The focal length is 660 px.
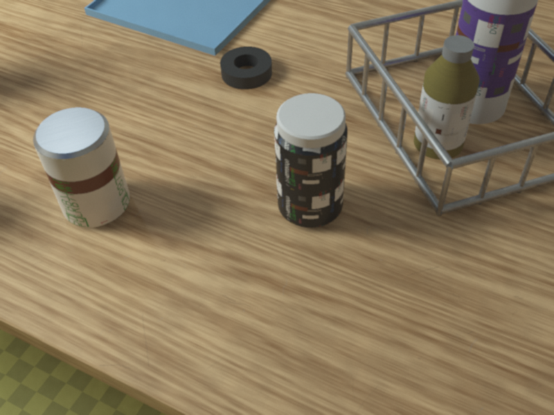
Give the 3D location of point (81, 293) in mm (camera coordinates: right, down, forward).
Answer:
(-193, 85, 647)

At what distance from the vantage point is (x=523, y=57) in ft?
2.864

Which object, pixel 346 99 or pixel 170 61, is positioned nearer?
pixel 346 99

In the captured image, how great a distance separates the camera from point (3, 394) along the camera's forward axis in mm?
1428

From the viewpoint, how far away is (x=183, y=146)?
0.781 meters

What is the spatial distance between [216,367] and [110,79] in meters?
0.453

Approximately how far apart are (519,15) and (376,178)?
0.736ft

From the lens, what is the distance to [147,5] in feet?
3.217

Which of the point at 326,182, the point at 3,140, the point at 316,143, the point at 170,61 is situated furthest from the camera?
the point at 170,61

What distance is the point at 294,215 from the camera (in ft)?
2.222

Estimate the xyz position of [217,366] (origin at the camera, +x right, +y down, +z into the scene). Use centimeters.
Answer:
(-5.4, 14.3, 59.1)

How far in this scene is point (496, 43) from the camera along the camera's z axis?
704 millimetres

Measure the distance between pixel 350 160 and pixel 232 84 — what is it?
198 millimetres

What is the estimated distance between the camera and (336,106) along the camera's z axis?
62.0cm

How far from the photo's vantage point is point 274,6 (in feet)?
3.191

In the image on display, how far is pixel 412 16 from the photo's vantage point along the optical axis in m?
0.814

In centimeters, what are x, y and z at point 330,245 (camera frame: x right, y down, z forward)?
(5.5, 3.9, 67.7)

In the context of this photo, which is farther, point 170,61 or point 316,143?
point 170,61

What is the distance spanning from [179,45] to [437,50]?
35.1cm

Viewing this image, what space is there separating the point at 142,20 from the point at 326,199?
46.7 centimetres

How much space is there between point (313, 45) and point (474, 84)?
0.942 ft

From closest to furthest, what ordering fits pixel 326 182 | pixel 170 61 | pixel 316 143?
pixel 316 143 < pixel 326 182 < pixel 170 61
